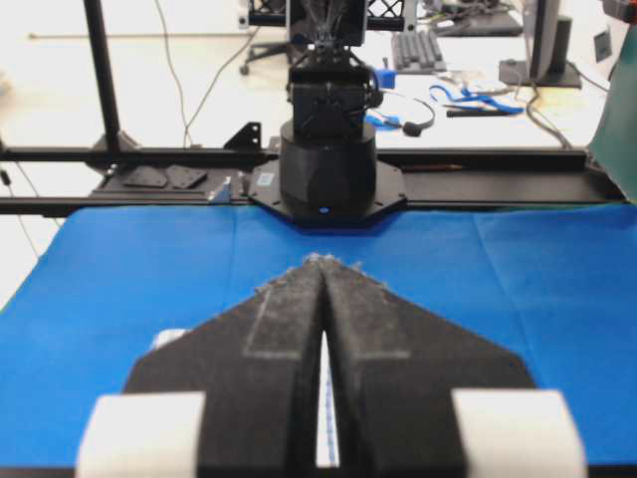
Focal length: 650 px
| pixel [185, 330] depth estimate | 59 cm. |
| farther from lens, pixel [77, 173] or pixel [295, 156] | Pixel [77, 173]. |
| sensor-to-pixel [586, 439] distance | 49 cm. |
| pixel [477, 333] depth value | 59 cm. |
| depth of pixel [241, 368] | 8 cm. |
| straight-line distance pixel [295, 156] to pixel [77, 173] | 38 cm. |
